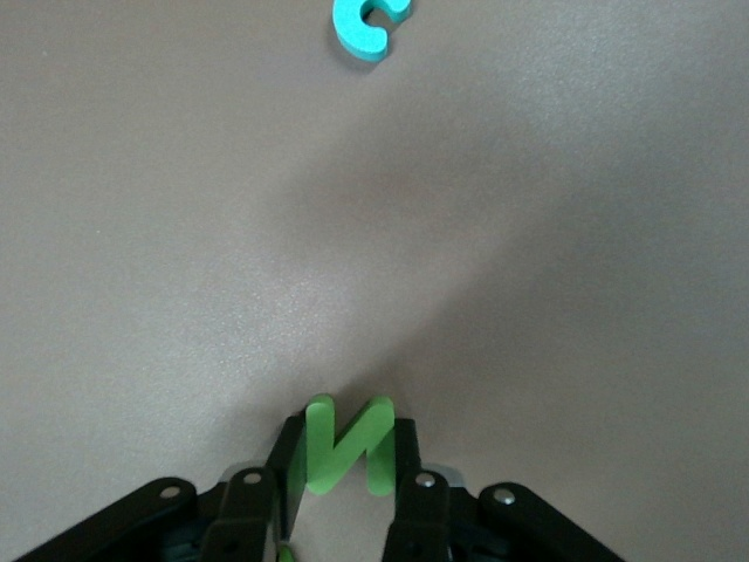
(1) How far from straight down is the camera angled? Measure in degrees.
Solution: 3°
